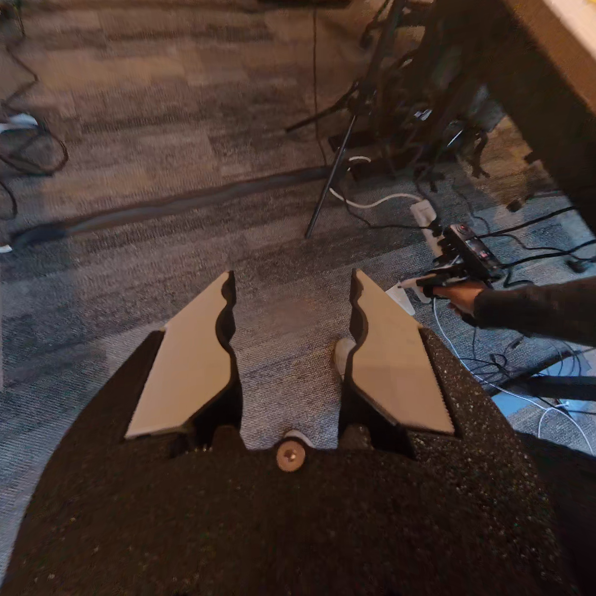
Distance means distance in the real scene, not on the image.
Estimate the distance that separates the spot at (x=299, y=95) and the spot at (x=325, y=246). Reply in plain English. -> Straight line: 82.2 cm.
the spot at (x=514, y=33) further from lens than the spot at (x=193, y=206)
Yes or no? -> No
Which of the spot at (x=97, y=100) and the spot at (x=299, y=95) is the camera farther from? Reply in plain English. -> The spot at (x=299, y=95).
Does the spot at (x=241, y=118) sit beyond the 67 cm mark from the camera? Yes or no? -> Yes
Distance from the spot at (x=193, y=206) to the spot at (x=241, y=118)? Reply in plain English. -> Roughly 50.8 cm.
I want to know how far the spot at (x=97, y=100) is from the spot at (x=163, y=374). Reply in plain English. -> 146.3 cm or so.
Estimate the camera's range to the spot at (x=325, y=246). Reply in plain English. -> About 98.4 cm.
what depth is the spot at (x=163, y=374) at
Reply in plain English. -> Approximately 7.4 cm.
